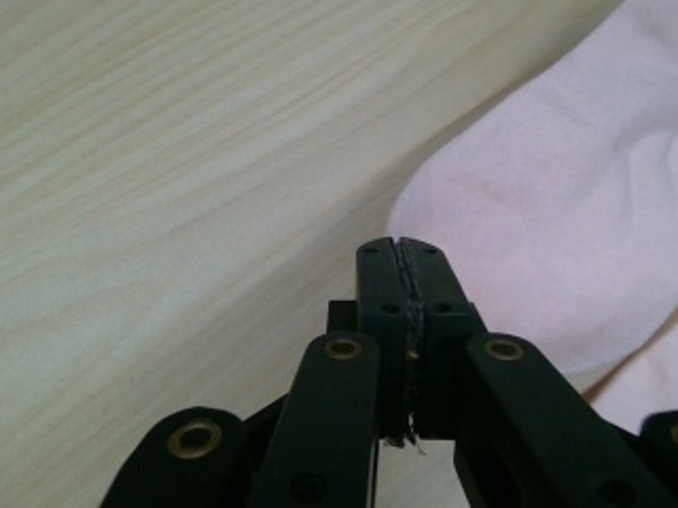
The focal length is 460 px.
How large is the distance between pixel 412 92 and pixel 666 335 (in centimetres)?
12.9

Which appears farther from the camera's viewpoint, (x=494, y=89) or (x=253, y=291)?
(x=494, y=89)

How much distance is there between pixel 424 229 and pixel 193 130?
9.3 centimetres

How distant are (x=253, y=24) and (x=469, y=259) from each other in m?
0.13

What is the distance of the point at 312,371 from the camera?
0.227 ft

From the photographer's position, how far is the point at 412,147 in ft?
0.57

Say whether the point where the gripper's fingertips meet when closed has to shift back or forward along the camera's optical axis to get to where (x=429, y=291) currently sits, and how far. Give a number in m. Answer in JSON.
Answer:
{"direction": "back", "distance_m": 0.025}

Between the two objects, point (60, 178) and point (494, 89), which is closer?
point (60, 178)

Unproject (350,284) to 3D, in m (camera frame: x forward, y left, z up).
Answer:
(0.158, -0.004, -0.010)

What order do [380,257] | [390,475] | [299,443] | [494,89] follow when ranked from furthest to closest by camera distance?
[494,89] > [390,475] > [380,257] > [299,443]

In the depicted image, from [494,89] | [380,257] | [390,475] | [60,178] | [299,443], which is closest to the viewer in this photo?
[299,443]

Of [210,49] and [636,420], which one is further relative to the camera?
[210,49]

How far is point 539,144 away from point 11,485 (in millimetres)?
193

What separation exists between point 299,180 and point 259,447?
0.373ft

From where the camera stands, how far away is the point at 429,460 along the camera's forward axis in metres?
0.14

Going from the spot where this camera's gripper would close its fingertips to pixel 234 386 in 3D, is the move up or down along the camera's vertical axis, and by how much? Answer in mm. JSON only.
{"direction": "down", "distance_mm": 34}

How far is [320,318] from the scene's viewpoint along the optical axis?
0.15 m

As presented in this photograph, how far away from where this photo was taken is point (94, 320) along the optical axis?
15.0 cm

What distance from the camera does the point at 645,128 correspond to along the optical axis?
0.530 feet

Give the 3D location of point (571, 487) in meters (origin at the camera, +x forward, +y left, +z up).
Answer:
(0.048, -0.025, -0.025)

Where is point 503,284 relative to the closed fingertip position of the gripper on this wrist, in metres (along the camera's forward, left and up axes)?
(0.035, -0.040, -0.003)

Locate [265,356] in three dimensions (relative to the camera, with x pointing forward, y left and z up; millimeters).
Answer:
(149, 23, -33)

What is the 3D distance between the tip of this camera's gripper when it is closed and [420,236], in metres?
0.03

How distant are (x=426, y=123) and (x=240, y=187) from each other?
0.07 m

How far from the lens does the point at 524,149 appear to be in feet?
0.50

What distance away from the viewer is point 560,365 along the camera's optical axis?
0.15 metres

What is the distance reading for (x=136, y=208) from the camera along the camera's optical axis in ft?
0.53
